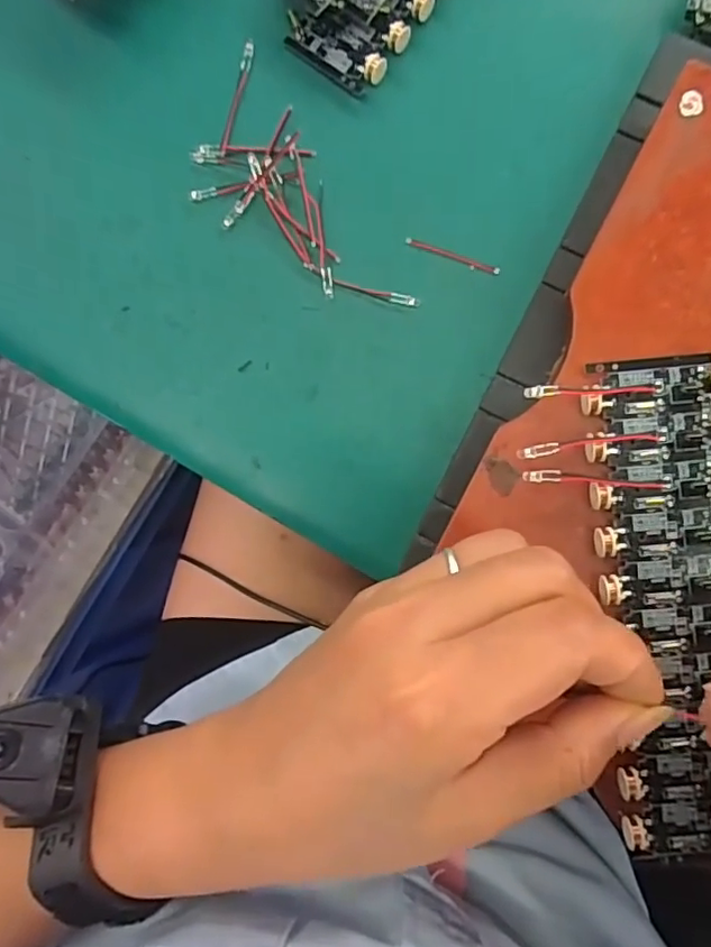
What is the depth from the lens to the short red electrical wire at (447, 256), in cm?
25.7
